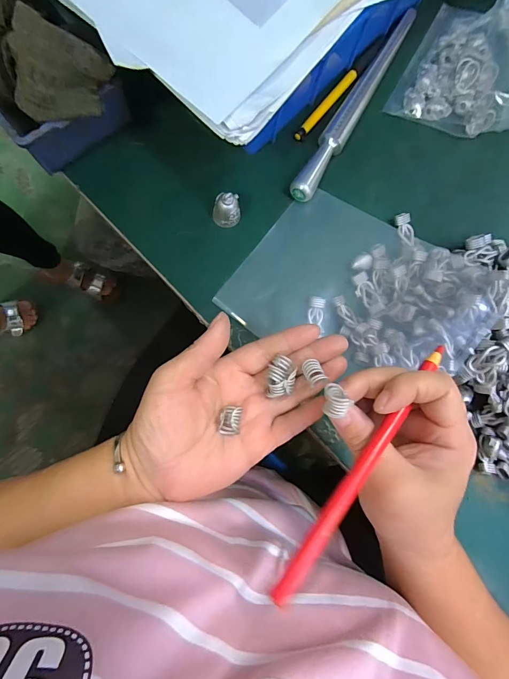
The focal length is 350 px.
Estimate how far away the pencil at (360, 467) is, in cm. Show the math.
Edge pixels: (437, 347), (275, 605)
Physical span across the view: about 16.7 cm
Span in the image = sqrt((437 - 275)^2 + (605 - 347)^2) = 305 px
Distance from the camera = focal length * physical span / span in the image = 350 * 16.7 / 305 = 19.2 cm
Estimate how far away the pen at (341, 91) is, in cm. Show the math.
Edge pixels: (385, 36), (295, 141)
Physical span across the view: about 13.9 cm
Span in the image = sqrt((385 - 295)^2 + (141 - 36)^2) = 138 px
Distance from the camera = focal length * physical span / span in the image = 350 * 13.9 / 138 = 35.3 cm
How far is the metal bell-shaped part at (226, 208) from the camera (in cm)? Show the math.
Edge pixels: (226, 192), (226, 228)
Physical span across the view: about 3.1 cm
Span in the image = 228 - 192 = 36 px
Distance from the camera = focal length * physical span / span in the image = 350 * 3.1 / 36 = 30.1 cm
